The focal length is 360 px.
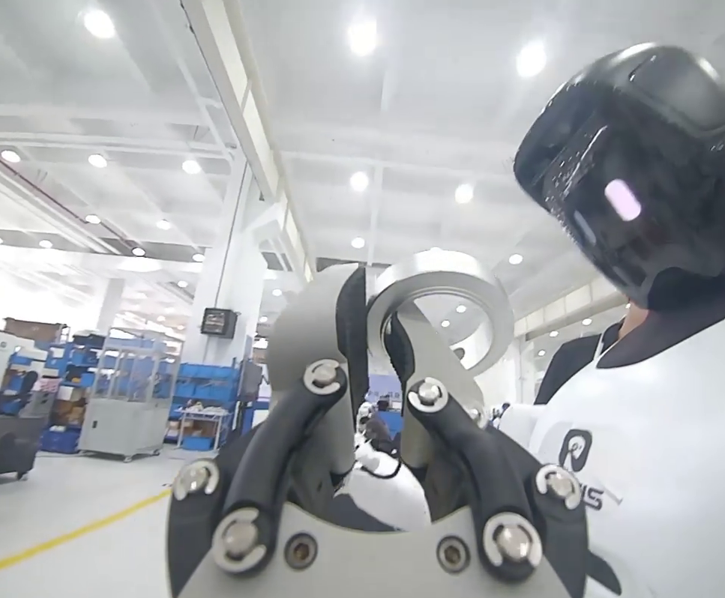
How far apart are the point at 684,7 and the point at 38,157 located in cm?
891.9

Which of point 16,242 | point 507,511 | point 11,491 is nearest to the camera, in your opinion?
point 507,511

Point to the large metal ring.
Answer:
(486, 322)

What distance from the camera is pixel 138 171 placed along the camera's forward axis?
237.11 inches

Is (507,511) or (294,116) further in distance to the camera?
(294,116)

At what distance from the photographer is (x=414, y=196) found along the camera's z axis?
6.233 metres

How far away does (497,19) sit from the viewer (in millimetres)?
3608

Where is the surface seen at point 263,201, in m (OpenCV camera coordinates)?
(-1.685, -1.667, 6.154)

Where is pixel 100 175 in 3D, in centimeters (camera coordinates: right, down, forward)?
(-454.7, -214.0, 618.2)

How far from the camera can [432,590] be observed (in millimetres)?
53

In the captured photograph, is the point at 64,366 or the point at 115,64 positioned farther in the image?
the point at 64,366

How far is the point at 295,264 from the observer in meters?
7.545

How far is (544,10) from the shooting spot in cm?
346.1

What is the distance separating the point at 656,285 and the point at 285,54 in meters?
5.050

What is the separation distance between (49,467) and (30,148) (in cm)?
483.0

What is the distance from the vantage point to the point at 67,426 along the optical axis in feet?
17.947

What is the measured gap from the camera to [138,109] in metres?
4.806

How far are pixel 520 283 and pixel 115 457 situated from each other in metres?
8.298
